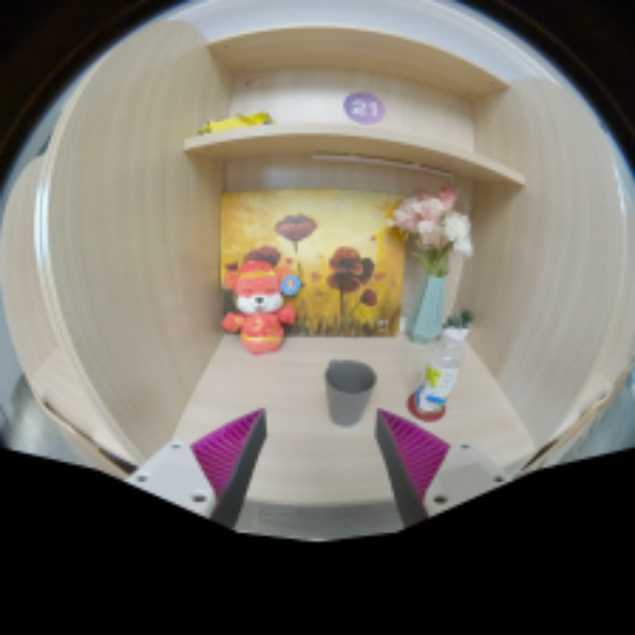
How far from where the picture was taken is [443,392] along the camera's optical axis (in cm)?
40.4

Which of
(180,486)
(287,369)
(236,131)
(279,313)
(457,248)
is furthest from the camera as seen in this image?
(279,313)

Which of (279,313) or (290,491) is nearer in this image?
(290,491)

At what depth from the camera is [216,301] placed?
0.632 m

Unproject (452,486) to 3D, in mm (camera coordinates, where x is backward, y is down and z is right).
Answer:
(-64, 63, 49)

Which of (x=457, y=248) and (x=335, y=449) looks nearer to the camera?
(x=335, y=449)

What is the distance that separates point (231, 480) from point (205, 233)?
0.571m

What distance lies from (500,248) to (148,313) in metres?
0.787

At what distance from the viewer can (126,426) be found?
0.807 feet

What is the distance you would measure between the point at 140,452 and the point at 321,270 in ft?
1.899

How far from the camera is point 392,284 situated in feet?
2.127

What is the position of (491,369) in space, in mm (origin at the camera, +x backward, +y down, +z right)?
(-539, 144, 470)

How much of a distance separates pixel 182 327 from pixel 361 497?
1.487ft

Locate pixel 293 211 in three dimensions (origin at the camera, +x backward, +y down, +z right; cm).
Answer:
(-59.9, -27.2, -6.5)

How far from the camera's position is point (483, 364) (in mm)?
581

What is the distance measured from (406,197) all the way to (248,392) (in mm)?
632

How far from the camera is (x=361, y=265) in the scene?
0.634 m

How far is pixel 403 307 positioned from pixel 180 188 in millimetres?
692

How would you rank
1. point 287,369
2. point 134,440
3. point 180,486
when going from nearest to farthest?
point 180,486 < point 134,440 < point 287,369

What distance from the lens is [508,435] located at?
0.356 meters

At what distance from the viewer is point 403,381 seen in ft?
1.768

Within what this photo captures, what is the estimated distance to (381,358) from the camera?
2.027 ft

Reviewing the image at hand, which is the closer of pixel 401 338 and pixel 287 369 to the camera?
pixel 287 369
